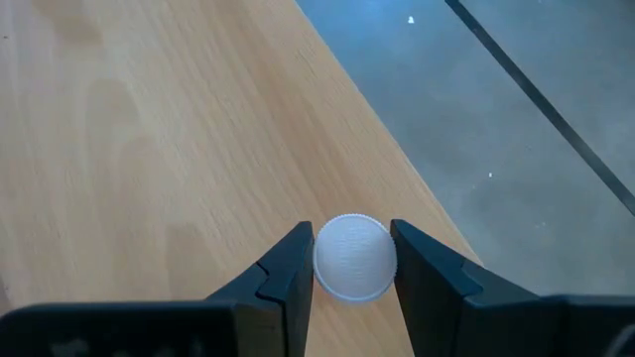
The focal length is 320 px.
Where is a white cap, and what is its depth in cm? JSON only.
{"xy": [353, 249], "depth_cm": 9.7}
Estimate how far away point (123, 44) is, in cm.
18.7
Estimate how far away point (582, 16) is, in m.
1.72
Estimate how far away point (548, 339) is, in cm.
3.9
